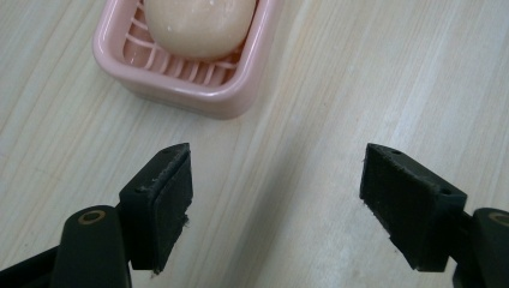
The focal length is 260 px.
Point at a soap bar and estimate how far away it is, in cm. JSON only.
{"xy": [198, 28], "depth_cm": 12.1}
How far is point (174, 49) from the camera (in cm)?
12.8
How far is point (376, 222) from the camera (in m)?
0.149
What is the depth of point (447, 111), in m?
0.155
